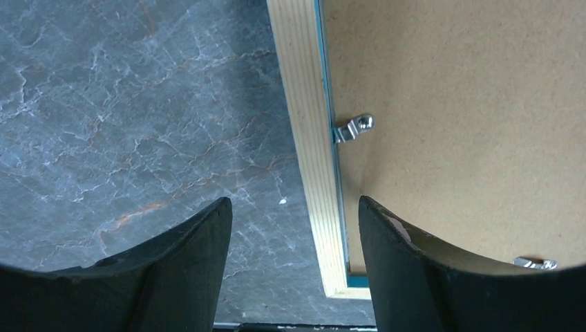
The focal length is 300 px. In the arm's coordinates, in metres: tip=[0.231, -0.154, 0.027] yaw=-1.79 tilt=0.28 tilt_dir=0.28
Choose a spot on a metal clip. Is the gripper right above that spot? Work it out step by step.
Metal clip: pixel (361, 124)
Where the gripper would land: (298, 180)
Gap right in the picture ≈ 0.029 m
Gap up in the picture ≈ 0.039 m
Picture right, in the arm's axes = (cos(yaw), sin(yaw)) = (cos(-1.79), sin(-1.79)) = (-0.217, -0.976)
Picture up, in the arm's axes = (-sin(yaw), cos(yaw)) = (0.976, -0.217)
Move = gap right * picture right + gap up * picture up = 0.029 * (-0.217, -0.976) + 0.039 * (0.976, -0.217) = (0.032, -0.037) m
Target = tip + move = (0.231, -0.154) + (0.032, -0.037) = (0.263, -0.191) m
Length of the move = sqrt(0.032^2 + (-0.037)^2) = 0.049 m
Lined up (within 0.02 m)? 0.049 >= 0.02, so no
